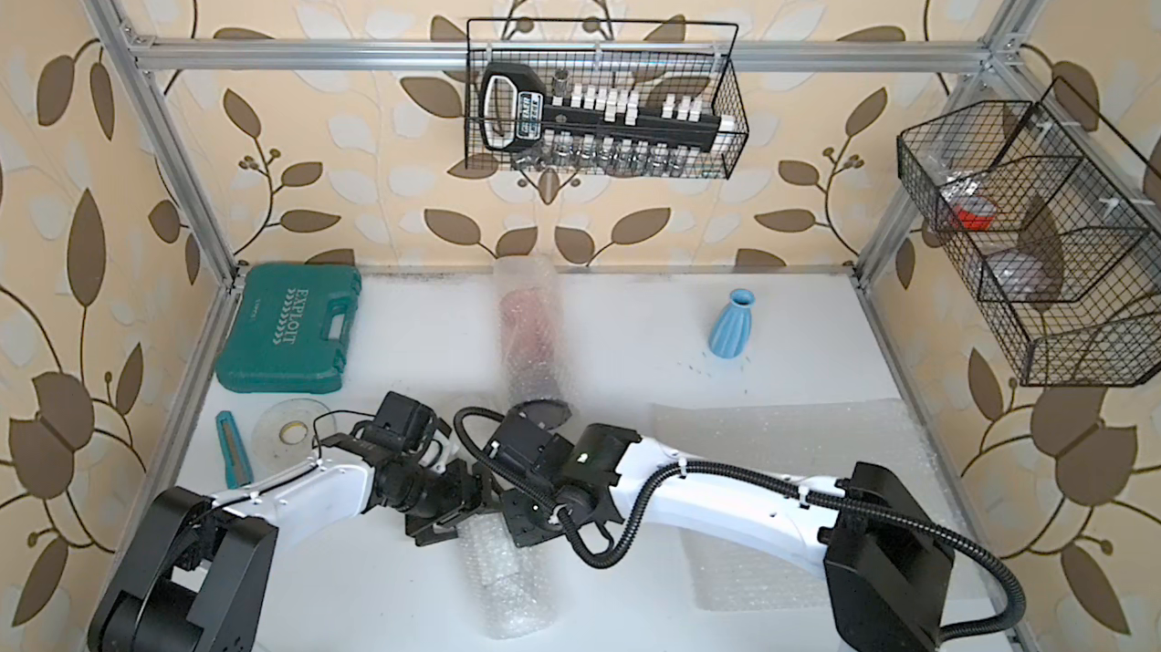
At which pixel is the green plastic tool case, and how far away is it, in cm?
(289, 327), 108.3 cm
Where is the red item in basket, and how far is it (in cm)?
(963, 219), 82.9 cm
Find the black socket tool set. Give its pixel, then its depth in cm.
(586, 126), 86.2 cm
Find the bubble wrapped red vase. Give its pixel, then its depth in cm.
(530, 297), 105.9 cm
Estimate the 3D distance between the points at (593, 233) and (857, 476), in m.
0.78
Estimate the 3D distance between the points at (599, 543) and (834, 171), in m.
0.71
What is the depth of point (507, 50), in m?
0.91
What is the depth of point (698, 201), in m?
1.14
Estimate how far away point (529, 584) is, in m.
0.79
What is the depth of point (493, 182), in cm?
111.5
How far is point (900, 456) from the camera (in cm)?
98.5
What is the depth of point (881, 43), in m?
0.93
